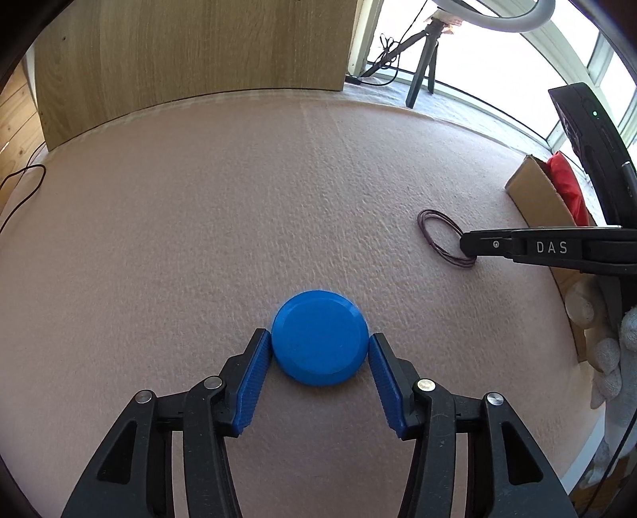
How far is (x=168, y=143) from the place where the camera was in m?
0.193

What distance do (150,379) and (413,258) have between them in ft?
0.604

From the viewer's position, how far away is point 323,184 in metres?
0.186

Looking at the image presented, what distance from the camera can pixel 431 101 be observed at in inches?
14.53

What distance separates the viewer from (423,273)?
0.160m

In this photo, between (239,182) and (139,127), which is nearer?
(239,182)

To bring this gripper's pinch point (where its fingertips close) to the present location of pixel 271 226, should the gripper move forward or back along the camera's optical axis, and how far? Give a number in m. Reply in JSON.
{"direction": "forward", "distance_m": 0.029}

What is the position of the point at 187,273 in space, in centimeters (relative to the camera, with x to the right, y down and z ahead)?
(-8.2, 0.1, 13.6)

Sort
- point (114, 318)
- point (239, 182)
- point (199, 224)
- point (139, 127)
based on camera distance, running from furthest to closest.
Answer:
point (139, 127) > point (239, 182) > point (199, 224) > point (114, 318)

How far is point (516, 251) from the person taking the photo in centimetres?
12.7

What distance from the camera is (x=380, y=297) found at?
14.7 cm

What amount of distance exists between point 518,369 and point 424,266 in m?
0.118

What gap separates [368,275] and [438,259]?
0.200ft

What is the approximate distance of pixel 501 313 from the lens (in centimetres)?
15.5

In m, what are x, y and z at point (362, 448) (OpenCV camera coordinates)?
(0.022, 0.093, 0.104)

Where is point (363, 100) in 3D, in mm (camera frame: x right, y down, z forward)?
(61, -246, 289)

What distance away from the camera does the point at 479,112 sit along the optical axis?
1.437 feet

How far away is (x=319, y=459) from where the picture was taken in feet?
0.326

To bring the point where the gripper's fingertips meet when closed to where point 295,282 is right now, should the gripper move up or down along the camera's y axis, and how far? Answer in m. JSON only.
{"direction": "up", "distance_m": 0.028}

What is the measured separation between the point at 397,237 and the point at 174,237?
0.516ft

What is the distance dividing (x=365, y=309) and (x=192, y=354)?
10.1 centimetres

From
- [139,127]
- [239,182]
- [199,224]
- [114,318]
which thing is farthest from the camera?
[139,127]

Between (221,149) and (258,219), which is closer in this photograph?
(258,219)

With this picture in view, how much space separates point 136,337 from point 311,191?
0.157 metres

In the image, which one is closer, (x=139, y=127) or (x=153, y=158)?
(x=153, y=158)

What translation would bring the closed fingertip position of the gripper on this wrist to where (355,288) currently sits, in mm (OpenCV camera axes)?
(21, -25, 17)

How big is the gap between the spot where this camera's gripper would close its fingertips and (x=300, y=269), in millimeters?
42
